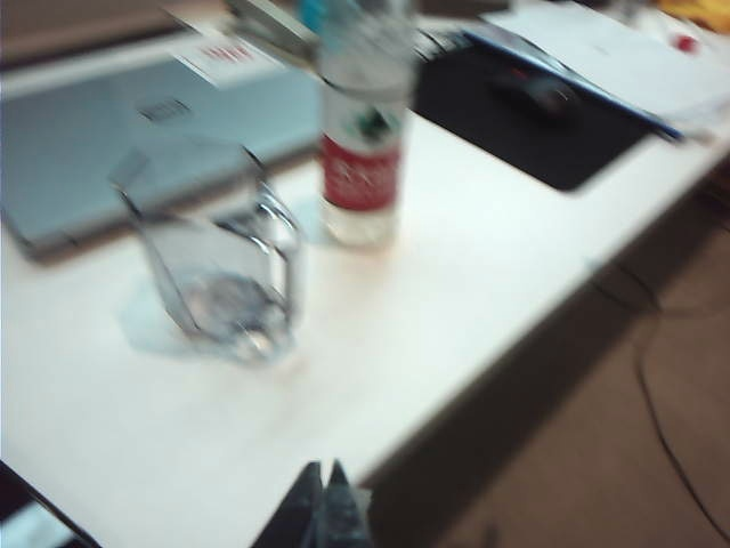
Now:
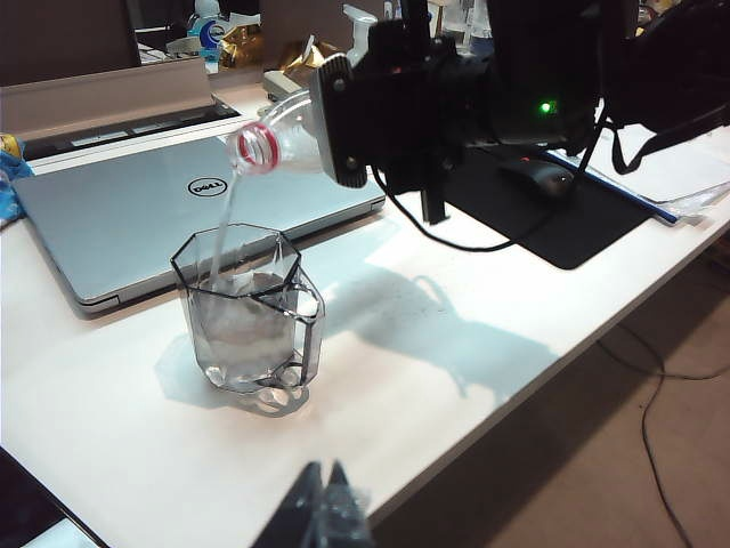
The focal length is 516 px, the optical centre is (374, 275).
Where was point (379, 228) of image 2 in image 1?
hidden
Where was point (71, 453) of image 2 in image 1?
[22, 413]
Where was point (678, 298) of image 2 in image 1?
[670, 233]
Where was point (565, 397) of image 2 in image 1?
[557, 336]
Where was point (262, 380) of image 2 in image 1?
[241, 327]
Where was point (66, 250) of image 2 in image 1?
[9, 187]
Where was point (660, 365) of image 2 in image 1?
[653, 301]
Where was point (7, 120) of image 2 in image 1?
out of view
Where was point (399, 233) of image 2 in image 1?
hidden
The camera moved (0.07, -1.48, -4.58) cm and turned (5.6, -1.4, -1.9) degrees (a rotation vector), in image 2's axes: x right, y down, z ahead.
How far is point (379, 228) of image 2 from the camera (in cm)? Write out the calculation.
Same point in image 1: hidden, so can't triangulate
Depth ~ 56.2 cm
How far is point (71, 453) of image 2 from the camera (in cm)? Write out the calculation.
Same point in image 1: (22, 413)
Lens distortion: small
With the camera's turn undone = (22, 413) rotated by (-5.6, 1.4, 1.9) degrees = (25, 454)
Shift in x = 25 - 71 = -46 px
Pixels from centre = 25 - 374 = -349 px
Depth = (focal length * move right - pixels from centre * move ahead) / shift = (516 * 0.07 - (-349) * (-4.58)) / (-46) = (36.12 - 1598.42) / (-46) = -1562.3 / (-46) = 34.0 cm
